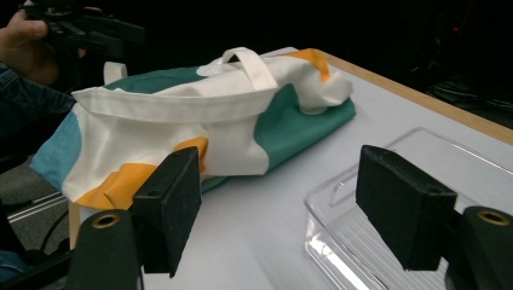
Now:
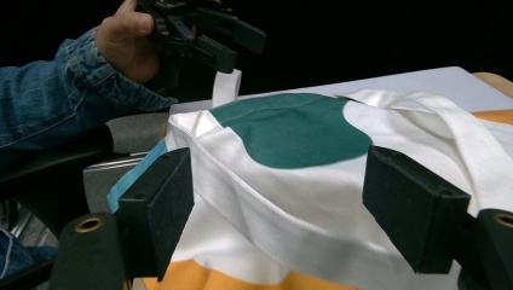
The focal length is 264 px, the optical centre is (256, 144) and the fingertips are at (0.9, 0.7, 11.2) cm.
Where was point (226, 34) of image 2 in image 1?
[113, 34]
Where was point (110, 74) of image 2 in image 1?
[14, 78]
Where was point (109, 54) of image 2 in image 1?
[9, 60]
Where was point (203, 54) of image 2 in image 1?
[96, 45]
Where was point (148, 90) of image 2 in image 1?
[54, 90]
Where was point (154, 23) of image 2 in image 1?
[48, 26]
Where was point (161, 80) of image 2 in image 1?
[63, 83]
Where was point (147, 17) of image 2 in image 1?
[40, 23]
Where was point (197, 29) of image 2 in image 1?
[87, 30]
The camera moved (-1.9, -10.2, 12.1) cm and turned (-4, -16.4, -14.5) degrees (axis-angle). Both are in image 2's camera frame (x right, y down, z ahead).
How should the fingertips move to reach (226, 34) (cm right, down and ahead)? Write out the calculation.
Same point in image 1: (113, 34)
Lens distortion: small
Without the rotation = (113, 34) rotated by (4, 16.4, 14.5) degrees = (227, 1)
Parallax in y = 1 - 34 = -33 px
Pixels from centre = 1 - 144 = -143 px
Depth = (focal length * move down - pixels from centre * move ahead) / parallax = (264 * (-10.2) - (-143) * 12.1) / (-33) = (-2692.8 - (-1730.3)) / (-33) = -962.5 / (-33) = 29.2 cm
Right of the camera ≈ -3.2 cm
Down from the camera ≈ -12.3 cm
From the fingertips = (right, down, depth) - fingertips = (-3.2, -12.3, 29.2) - (0.9, 0.7, 11.2) = (-4.1, -13.0, 18.0) cm
Between the fingers? no
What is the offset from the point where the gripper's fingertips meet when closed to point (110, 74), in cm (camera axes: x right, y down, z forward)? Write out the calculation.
Same point in image 1: (14, 78)
Lens distortion: small
Without the rotation = (14, 78) rotated by (4, 16.4, 14.5) degrees = (143, 30)
Parallax in y = 30 - 74 = -44 px
Pixels from centre = 30 - 144 = -114 px
Depth = (focal length * move down - pixels from centre * move ahead) / parallax = (264 * (-10.2) - (-114) * 12.1) / (-44) = (-2692.8 - (-1379.4)) / (-44) = -1313.4 / (-44) = 29.9 cm
Right of the camera ≈ -16.7 cm
Down from the camera ≈ -8.0 cm
From the fingertips = (right, down, depth) - fingertips = (-16.7, -8.0, 29.9) - (0.9, 0.7, 11.2) = (-17.6, -8.7, 18.7) cm
Between the fingers? no
